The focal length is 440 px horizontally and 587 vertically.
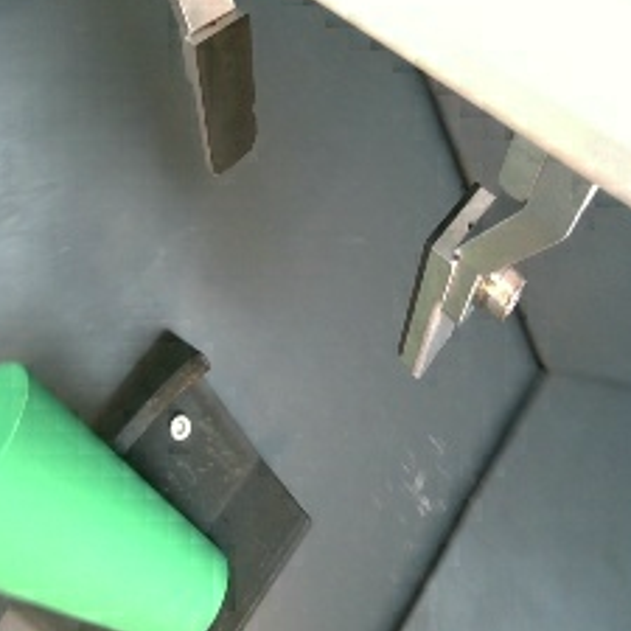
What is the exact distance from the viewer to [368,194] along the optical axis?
0.938 feet

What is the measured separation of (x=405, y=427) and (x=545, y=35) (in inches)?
10.02

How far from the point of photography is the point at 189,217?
232 millimetres

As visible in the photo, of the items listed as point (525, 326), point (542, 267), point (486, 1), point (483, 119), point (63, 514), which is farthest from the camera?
point (525, 326)

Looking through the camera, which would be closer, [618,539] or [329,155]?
[329,155]

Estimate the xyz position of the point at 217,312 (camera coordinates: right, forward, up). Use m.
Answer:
(-0.055, 0.242, 0.001)

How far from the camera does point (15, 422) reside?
104 mm

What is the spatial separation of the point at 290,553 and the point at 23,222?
180 millimetres

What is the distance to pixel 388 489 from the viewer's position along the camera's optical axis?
0.306 m

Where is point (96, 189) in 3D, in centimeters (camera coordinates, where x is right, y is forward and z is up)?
(-10.8, 21.0, 4.7)

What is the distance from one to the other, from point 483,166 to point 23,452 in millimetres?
300

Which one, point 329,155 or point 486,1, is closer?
point 486,1

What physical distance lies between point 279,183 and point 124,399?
0.408ft

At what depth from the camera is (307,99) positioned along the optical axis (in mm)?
262

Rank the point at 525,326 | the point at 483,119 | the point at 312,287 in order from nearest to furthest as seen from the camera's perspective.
the point at 312,287 → the point at 483,119 → the point at 525,326

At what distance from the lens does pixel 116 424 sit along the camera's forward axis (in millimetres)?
176

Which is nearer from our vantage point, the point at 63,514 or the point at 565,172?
the point at 565,172

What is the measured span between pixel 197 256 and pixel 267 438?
0.090 metres

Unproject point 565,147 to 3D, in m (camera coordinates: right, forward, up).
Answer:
(0.045, 0.081, 0.023)

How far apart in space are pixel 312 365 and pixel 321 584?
0.357ft

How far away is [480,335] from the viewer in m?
0.341

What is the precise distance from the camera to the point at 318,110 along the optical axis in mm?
265

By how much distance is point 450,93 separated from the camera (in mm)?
298
